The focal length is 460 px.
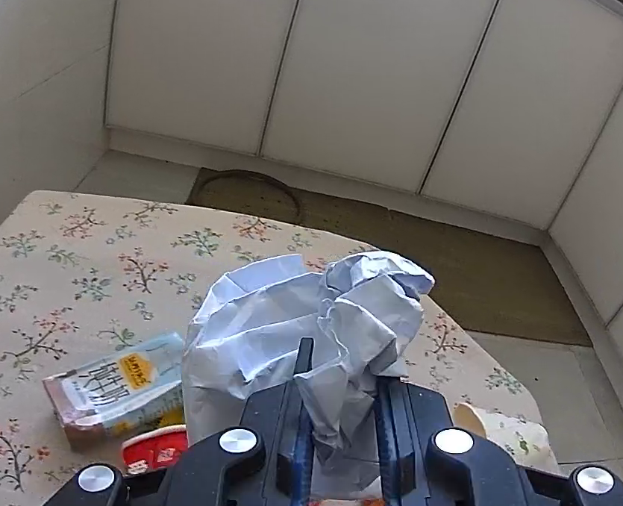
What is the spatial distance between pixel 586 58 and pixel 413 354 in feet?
2.87

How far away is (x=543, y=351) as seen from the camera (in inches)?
35.20

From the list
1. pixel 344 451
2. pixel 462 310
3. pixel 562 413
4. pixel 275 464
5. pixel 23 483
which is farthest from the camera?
pixel 462 310

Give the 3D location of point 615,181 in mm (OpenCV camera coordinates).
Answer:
(714, -166, 906)

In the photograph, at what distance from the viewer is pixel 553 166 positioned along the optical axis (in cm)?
104.7

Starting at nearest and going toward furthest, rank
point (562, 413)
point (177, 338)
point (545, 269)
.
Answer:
point (177, 338) → point (562, 413) → point (545, 269)

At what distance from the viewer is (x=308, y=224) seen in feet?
3.44

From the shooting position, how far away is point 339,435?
0.10 metres

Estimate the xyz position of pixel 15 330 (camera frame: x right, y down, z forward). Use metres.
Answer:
(-0.262, 0.069, 0.341)

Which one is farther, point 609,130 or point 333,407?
point 609,130

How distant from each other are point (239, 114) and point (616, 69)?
91.6cm

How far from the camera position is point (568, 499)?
0.06 metres

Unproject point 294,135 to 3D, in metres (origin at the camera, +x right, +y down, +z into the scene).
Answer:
(-0.041, -0.268, 1.032)

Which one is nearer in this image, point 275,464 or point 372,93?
point 275,464

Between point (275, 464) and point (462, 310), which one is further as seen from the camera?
point (462, 310)

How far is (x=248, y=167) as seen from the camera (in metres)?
1.10

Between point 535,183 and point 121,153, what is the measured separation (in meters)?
1.07

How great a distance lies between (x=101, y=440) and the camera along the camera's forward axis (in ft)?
0.94

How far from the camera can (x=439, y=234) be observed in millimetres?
1149

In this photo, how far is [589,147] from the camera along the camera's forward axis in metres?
1.00

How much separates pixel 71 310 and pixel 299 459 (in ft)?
1.21

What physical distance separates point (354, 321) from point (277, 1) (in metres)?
0.91

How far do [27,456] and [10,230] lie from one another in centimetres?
26.6
